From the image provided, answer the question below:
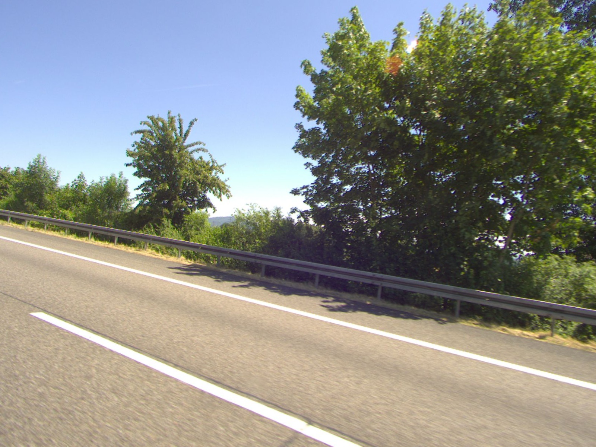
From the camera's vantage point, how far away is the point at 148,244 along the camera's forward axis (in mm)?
15188

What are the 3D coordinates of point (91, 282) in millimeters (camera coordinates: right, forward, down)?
(-4284, 7457, 1171)

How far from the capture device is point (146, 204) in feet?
64.9

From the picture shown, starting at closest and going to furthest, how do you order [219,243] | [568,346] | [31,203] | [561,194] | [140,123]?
[568,346]
[561,194]
[219,243]
[140,123]
[31,203]

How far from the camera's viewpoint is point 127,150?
20174 millimetres

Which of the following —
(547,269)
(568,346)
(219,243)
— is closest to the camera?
(568,346)

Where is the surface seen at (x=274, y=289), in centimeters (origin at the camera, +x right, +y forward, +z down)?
(-64, 991, 172)

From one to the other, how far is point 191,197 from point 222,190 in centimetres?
179

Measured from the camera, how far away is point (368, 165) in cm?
1332

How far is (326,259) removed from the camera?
12.5m

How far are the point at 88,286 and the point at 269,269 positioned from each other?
7984 millimetres

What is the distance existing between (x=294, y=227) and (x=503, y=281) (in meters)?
7.62

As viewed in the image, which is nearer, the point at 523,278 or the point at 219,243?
the point at 523,278

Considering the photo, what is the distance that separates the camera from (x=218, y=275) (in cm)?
1125

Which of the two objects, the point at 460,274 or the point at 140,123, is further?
the point at 140,123

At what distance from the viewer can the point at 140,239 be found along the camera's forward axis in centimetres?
1488

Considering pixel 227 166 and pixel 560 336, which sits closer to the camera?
pixel 560 336

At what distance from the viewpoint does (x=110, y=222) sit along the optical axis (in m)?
21.2

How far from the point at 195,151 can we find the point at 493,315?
51.0 ft

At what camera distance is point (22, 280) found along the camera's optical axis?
6777 millimetres

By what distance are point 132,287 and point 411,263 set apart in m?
8.37

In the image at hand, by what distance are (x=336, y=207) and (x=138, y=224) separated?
1210 cm

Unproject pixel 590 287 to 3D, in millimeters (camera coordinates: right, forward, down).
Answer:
(7764, 9966, 1653)
